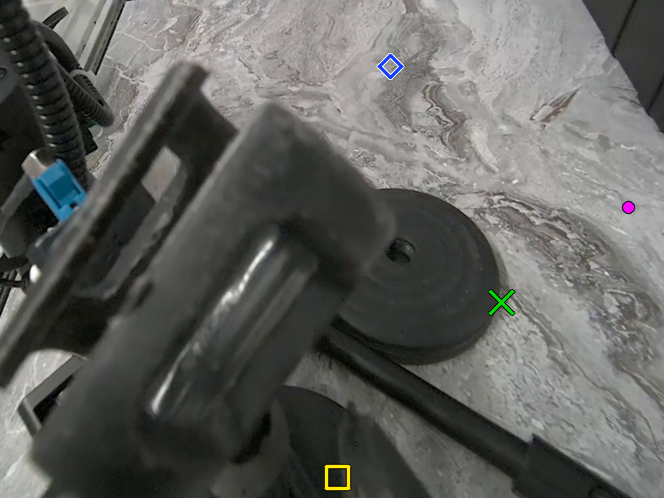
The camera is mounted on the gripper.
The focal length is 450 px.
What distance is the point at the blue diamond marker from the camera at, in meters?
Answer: 0.42
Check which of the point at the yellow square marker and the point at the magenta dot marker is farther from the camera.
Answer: point at the magenta dot marker
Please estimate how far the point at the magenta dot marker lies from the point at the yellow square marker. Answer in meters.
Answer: 0.25
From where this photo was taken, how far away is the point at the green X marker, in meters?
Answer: 0.29
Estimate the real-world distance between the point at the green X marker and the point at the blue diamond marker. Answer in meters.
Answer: 0.23
